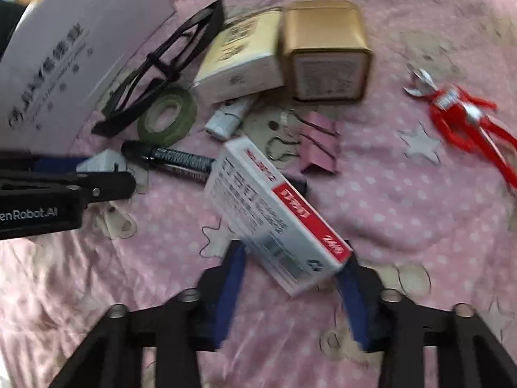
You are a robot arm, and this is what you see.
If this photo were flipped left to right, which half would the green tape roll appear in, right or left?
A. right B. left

A

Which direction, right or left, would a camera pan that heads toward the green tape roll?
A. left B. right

A

